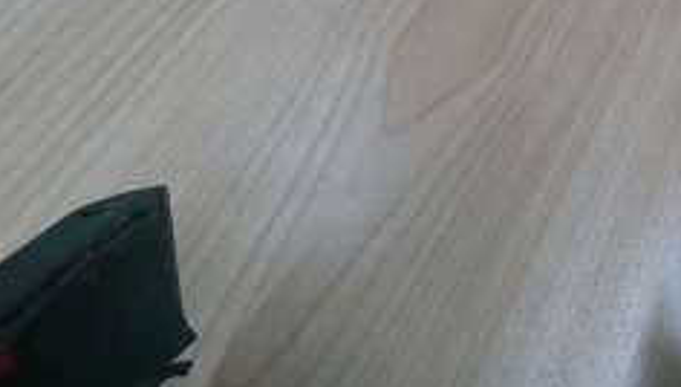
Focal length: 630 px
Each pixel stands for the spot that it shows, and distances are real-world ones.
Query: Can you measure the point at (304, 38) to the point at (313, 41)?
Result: 0.2 centimetres
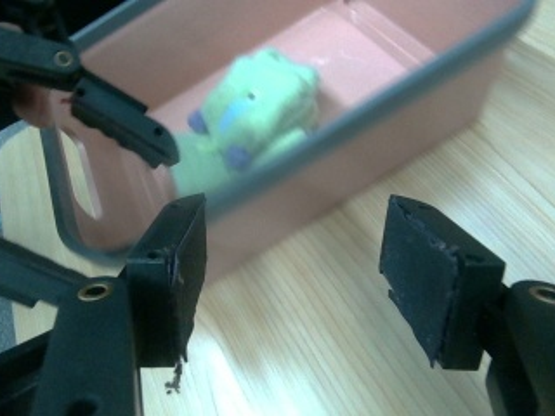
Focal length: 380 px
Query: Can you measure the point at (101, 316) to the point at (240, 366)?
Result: 17.6 centimetres
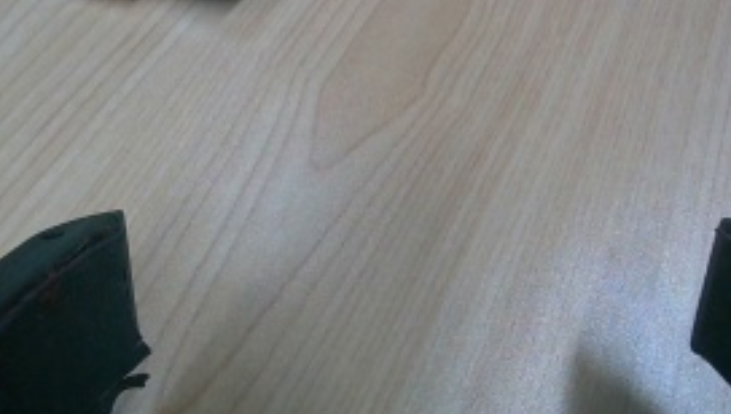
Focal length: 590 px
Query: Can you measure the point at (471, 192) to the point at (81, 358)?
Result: 8.3 centimetres
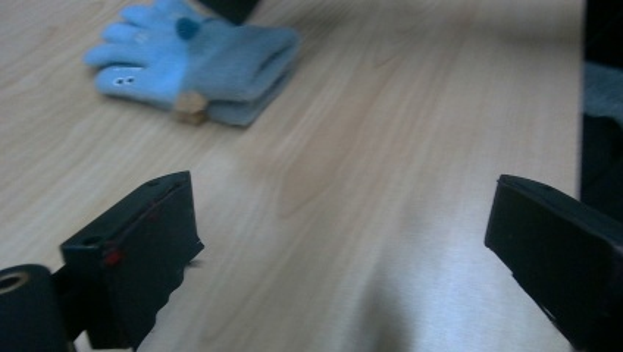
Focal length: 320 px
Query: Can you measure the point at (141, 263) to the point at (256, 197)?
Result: 9.0 centimetres
